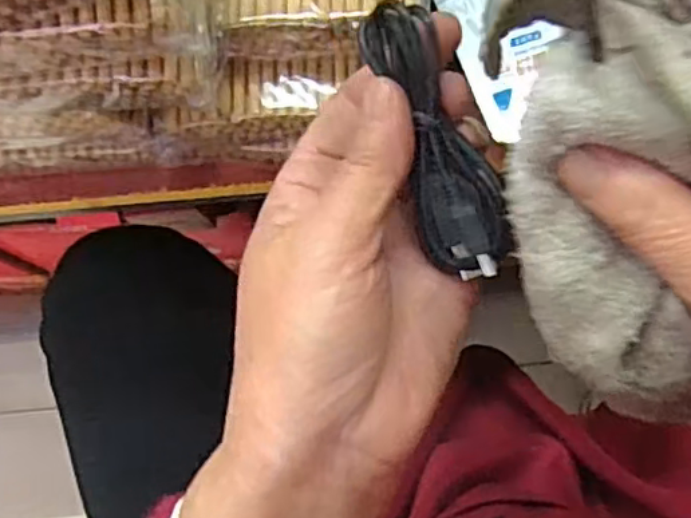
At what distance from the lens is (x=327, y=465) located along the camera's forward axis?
0.725 feet

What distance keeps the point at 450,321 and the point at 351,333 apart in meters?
0.044

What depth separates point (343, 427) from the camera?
219 mm

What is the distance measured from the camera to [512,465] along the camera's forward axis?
50.6 cm

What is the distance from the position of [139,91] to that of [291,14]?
0.262ft

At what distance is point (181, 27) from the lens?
32.8 cm

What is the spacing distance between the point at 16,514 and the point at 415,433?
946 mm

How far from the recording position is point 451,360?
0.792ft

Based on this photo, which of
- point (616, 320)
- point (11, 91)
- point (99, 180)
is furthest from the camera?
point (99, 180)

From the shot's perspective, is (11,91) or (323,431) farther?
(11,91)

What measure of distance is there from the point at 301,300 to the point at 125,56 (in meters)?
0.182

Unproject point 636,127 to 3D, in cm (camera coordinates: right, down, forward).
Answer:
(7.3, -3.3, 18.1)

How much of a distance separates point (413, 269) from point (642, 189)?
8.3 cm

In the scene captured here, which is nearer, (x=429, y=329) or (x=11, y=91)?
(x=429, y=329)

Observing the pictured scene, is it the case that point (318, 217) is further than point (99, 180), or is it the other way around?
point (99, 180)

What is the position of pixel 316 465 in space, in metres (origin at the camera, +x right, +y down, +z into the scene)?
(-0.007, 0.059, 0.219)

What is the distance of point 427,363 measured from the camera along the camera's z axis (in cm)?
23.4

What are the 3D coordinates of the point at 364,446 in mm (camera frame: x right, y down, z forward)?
(7, 55, 223)

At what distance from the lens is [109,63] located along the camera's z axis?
0.345m

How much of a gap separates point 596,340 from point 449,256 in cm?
5.4

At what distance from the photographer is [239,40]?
391 millimetres

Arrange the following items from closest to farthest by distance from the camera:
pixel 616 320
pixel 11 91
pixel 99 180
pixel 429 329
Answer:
pixel 616 320 → pixel 429 329 → pixel 11 91 → pixel 99 180

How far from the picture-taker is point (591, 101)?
18.4 cm
